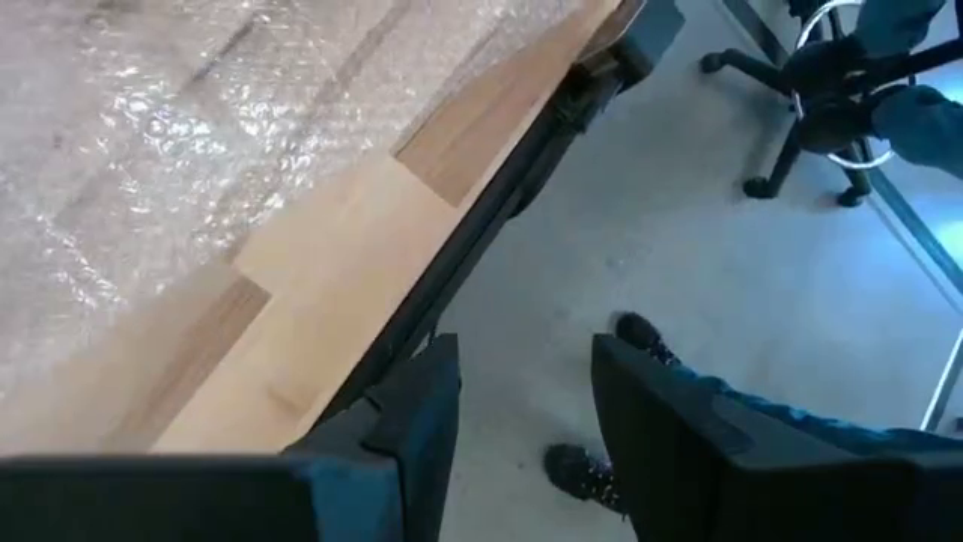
Input: What left-right shift would put the TCP in line with the bubble wrap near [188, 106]?
Output: left: 14.5 centimetres
Input: Distance the end effector must still advance to come level with the bubble wrap?
Output: 13.5 centimetres
